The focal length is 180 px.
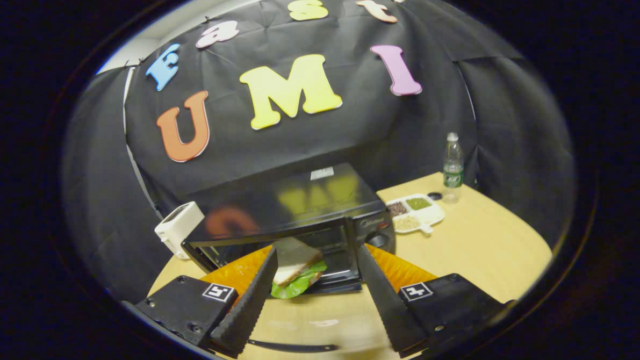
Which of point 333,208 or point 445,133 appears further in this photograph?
point 445,133

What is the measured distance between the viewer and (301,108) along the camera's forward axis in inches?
21.99

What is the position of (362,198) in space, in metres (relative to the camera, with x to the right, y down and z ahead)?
(0.059, 0.028, 0.230)

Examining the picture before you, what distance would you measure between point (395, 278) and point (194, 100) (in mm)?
796

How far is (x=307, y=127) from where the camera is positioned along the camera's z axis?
0.578 metres

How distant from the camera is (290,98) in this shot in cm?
54.4

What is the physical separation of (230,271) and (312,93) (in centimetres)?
62.2

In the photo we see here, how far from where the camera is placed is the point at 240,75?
19.24 inches

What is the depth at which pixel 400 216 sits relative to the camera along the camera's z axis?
40.0cm

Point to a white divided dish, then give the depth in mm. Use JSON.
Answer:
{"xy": [416, 213], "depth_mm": 393}

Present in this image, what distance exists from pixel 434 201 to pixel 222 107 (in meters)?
0.807

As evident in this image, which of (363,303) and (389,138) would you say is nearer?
(363,303)

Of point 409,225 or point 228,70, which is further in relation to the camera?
point 228,70

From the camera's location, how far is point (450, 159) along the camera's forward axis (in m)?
0.360

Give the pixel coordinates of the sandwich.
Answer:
[293,267]

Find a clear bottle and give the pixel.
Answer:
(452,168)

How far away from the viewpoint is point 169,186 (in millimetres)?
582

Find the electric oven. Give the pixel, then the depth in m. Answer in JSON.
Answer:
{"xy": [292, 210], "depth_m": 0.247}

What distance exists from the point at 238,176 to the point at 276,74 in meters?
0.465

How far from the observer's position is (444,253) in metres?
0.253

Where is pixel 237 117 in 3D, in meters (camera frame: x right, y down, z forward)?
(-0.304, -0.263, 0.546)
